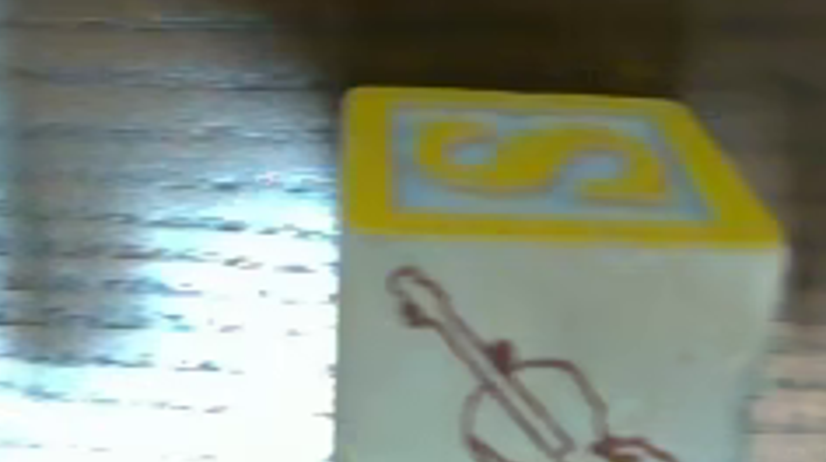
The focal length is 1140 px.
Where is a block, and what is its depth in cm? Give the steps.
Location: (561, 250)
Opposite edges: (342, 344), (761, 355)
Size in the image = √((761 − 342)² + (355 − 344)²) = 419 px
Real size ≈ 2.8 cm
Depth = focal length × real size ÷ size in the image = 1140 × 2.8 ÷ 419 = 7.6 cm
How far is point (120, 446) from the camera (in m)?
0.114
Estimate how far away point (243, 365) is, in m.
0.111
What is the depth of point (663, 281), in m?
0.075
